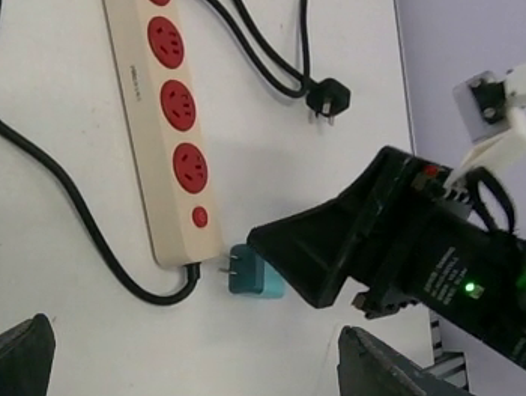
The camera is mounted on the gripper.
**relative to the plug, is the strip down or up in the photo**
up

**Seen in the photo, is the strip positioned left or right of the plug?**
left

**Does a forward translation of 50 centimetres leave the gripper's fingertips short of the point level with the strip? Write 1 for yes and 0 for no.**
0

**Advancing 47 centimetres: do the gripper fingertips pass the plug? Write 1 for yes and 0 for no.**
1

